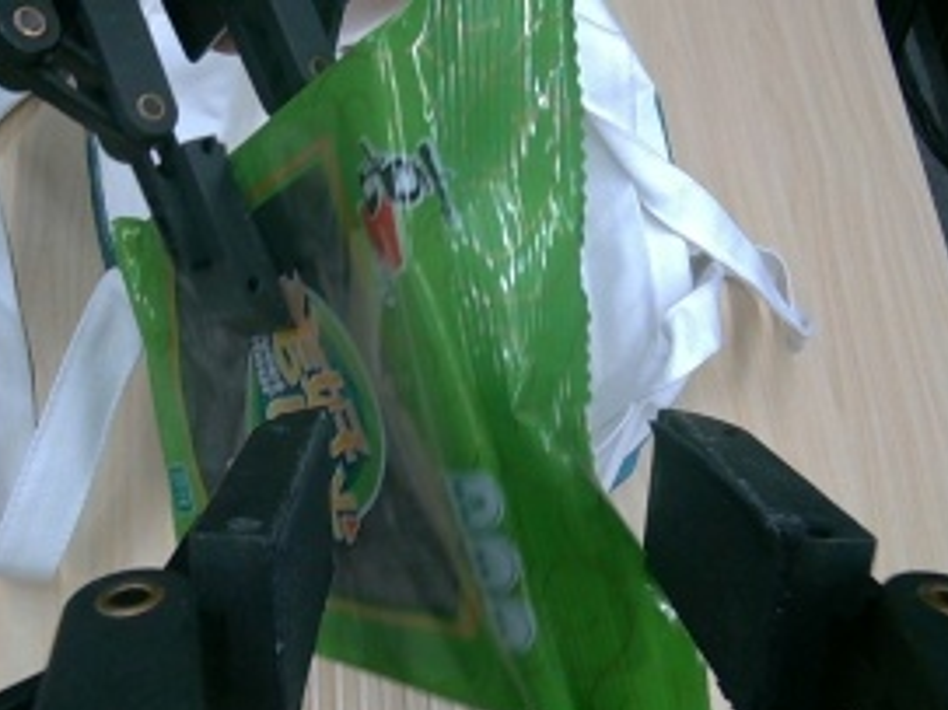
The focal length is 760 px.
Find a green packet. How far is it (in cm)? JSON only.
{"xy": [494, 603], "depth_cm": 11.3}
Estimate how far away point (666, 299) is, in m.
0.31
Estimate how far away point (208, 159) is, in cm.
14.1
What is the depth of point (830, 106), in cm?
49.2
